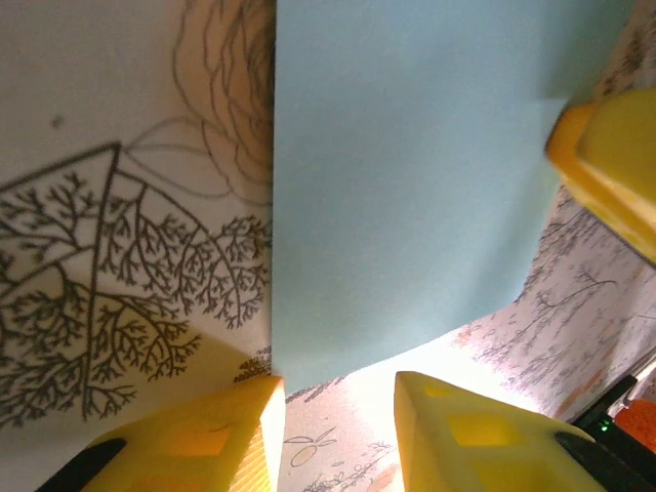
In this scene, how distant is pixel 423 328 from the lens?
0.393ft

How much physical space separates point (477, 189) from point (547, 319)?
4.67 inches

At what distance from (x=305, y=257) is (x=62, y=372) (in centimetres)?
4.4

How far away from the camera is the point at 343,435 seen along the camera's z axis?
0.408 feet

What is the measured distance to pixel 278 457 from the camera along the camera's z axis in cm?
8.9

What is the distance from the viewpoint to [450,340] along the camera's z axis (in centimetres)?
13.5

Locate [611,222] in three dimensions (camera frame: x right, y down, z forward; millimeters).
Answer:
(77, -7, 109)

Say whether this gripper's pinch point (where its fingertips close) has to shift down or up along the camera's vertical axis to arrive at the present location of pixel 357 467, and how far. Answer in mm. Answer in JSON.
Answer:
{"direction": "down", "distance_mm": 45}

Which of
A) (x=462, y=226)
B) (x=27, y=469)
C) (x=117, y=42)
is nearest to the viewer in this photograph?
(x=117, y=42)

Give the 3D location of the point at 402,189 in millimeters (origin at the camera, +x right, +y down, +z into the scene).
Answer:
(15, -12, 84)

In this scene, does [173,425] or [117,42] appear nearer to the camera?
[117,42]

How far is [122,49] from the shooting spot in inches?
1.81

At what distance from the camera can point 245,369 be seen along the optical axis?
84 millimetres

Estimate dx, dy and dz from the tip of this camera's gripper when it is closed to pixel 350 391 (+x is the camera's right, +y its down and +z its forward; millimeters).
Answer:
(3, 7, 19)

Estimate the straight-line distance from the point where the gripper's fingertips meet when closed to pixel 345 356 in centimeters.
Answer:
1.1

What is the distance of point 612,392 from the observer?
431 millimetres

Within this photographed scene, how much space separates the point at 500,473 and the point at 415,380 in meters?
0.027

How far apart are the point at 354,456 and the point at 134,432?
3.56 inches

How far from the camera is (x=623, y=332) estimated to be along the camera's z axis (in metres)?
0.315

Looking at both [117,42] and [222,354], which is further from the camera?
[222,354]

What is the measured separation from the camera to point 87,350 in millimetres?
62

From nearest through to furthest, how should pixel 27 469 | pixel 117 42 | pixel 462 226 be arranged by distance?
pixel 117 42
pixel 27 469
pixel 462 226

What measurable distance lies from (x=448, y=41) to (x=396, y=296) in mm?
59

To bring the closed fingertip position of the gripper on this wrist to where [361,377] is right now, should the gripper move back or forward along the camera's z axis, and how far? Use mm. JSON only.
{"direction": "forward", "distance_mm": 19}

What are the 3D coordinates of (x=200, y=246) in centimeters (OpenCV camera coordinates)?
(-2.1, 0.0, 6.4)

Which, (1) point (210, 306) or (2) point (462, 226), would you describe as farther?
(2) point (462, 226)

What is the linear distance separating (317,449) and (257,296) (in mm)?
67
